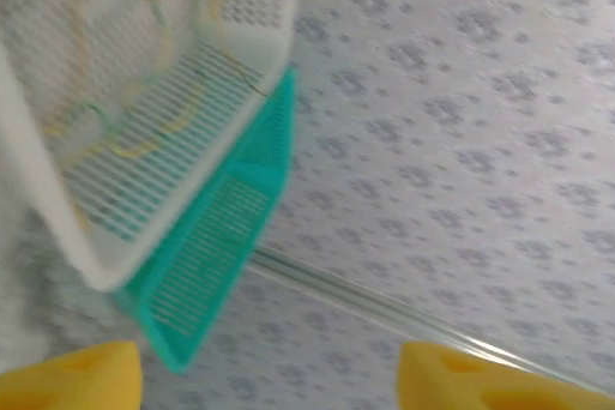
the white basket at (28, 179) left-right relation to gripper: left
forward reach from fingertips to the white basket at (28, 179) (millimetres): 142
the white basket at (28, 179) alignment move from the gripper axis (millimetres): 118 to the left, 23 down
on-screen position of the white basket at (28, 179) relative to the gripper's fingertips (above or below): above
